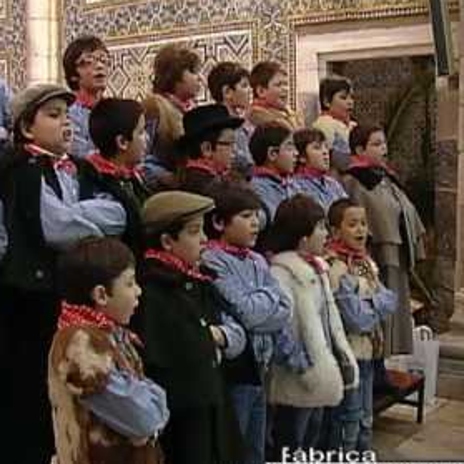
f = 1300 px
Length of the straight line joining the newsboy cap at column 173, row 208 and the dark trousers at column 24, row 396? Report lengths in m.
approx. 0.71 m

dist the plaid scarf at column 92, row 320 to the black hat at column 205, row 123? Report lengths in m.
approx. 0.98 m

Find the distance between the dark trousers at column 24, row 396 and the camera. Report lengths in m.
approx. 3.80 m

